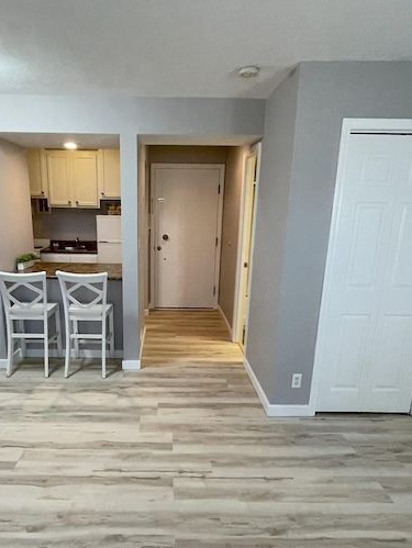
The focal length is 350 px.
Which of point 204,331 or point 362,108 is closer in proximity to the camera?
point 362,108

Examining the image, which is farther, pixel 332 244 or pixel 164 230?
pixel 164 230

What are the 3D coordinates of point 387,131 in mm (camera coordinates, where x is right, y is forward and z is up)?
(1136, 2560, 890)

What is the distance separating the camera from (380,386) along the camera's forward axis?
112 inches

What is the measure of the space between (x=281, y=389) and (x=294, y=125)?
1.87 metres

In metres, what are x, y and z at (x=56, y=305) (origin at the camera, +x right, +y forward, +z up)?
(-1.49, 3.28, -0.33)

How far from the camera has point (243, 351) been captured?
3.95m

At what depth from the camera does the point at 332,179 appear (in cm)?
256

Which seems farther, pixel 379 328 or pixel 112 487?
pixel 379 328

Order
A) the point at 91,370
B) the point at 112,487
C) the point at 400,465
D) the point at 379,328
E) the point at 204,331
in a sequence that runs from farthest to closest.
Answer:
the point at 204,331 → the point at 91,370 → the point at 379,328 → the point at 400,465 → the point at 112,487

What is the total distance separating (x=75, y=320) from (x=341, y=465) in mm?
2437

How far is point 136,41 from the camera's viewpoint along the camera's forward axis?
2.08m

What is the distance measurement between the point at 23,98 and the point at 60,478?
301cm

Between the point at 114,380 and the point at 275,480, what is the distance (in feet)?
5.63

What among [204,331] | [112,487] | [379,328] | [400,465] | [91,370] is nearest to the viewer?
[112,487]

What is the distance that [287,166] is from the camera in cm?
262

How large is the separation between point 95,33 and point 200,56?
648 millimetres

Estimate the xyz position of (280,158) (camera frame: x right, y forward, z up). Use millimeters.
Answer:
(517, 2798, 820)

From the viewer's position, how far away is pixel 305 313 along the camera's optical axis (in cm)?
267

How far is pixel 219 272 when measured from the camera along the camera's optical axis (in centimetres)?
564

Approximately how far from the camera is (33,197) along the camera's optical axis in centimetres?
484

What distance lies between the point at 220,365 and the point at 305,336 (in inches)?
48.4

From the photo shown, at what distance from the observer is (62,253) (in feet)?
16.7
